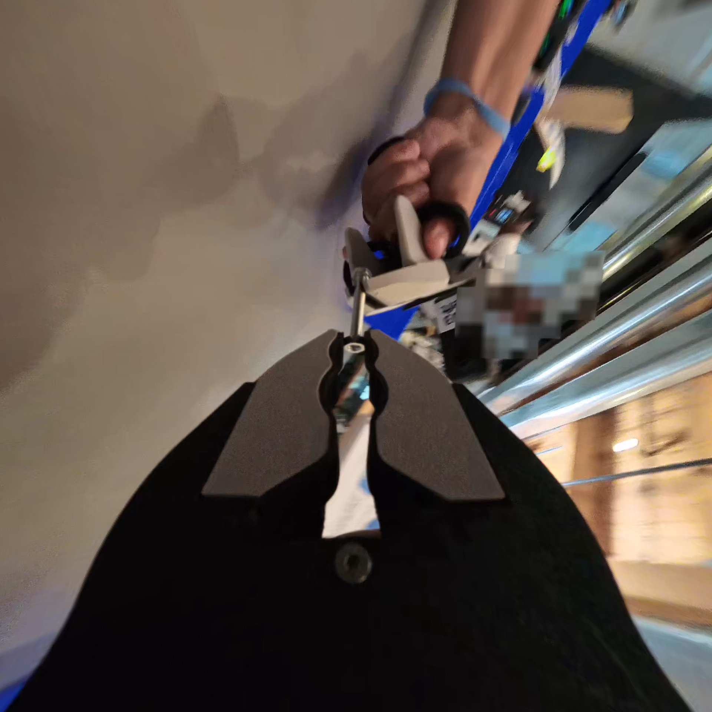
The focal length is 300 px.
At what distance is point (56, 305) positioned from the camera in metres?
0.098

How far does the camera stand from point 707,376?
8.663 ft

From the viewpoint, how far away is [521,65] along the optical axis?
22.7 centimetres

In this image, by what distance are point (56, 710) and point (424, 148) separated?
0.284 meters

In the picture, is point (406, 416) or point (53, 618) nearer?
point (406, 416)

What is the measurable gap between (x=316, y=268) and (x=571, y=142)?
395.7cm

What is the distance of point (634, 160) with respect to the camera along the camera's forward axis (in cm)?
277.9

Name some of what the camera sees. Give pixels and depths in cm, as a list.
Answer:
- small silver nut (354, 348): 13.8 cm

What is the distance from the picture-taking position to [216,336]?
0.639 feet

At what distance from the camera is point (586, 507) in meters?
3.114

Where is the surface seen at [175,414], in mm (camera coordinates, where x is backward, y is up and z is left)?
(-201, -39, 121)

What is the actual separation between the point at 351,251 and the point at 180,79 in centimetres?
11.0

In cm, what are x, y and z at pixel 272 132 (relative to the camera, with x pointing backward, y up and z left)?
(-14.4, 10.8, 4.0)

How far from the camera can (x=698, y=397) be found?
2.649 m

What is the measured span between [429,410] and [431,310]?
1.506m

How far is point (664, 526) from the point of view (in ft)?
7.889

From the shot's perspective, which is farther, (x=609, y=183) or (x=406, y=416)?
(x=609, y=183)

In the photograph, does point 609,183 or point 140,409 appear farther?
point 609,183
